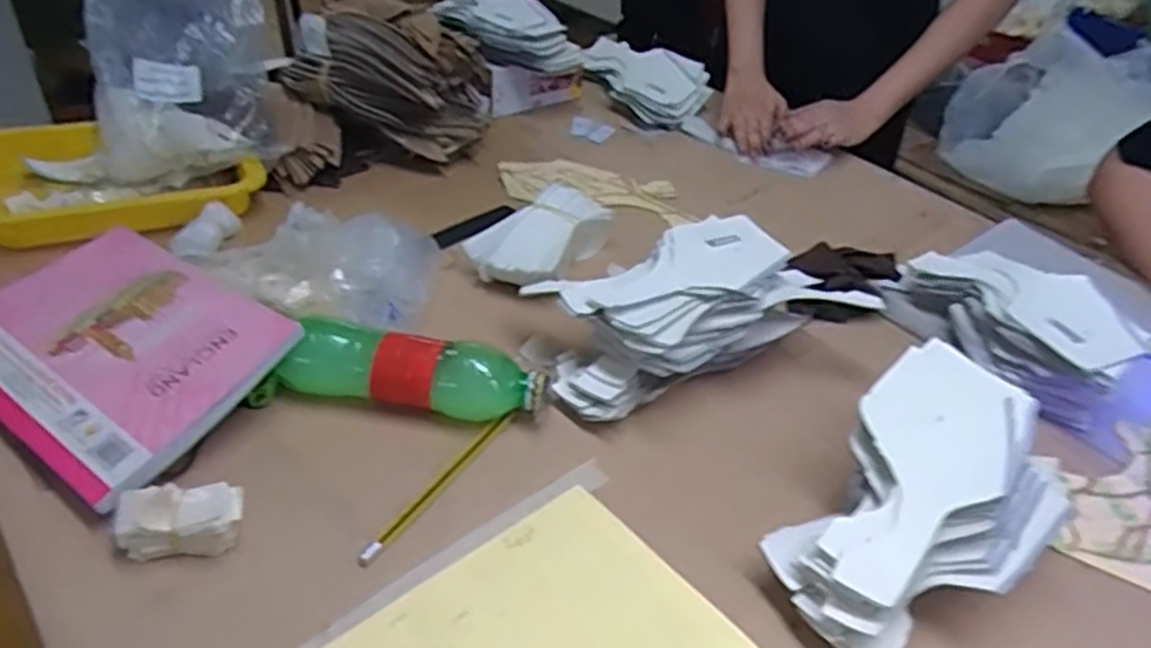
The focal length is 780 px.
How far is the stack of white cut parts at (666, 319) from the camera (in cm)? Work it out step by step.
Edge pixels: (549, 385), (808, 280)
Actual size ~ 23.6 cm
Size in pixels = sqrt((808 - 549)**2 + (385 - 280)**2) = 279 px
Depth = focal length * actual size / size in pixels = 780 * 23.6 / 279 = 66.0 cm
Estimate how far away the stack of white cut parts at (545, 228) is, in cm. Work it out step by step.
Edge pixels: (480, 278), (598, 203)
Actual size ~ 13.6 cm
Size in pixels = sqrt((598 - 480)**2 + (278 - 203)**2) = 140 px
Depth = focal length * actual size / size in pixels = 780 * 13.6 / 140 = 75.8 cm
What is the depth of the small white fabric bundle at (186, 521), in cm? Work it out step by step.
Edge pixels: (112, 525), (242, 516)
Actual size ~ 8.1 cm
Size in pixels = sqrt((242 - 112)**2 + (525 - 516)**2) = 130 px
Depth = focal length * actual size / size in pixels = 780 * 8.1 / 130 = 48.6 cm
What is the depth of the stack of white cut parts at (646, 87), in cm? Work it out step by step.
Edge pixels: (581, 52), (707, 101)
Actual size ~ 19.1 cm
Size in pixels = sqrt((707 - 581)**2 + (101 - 52)**2) = 135 px
Depth = focal length * actual size / size in pixels = 780 * 19.1 / 135 = 110.4 cm
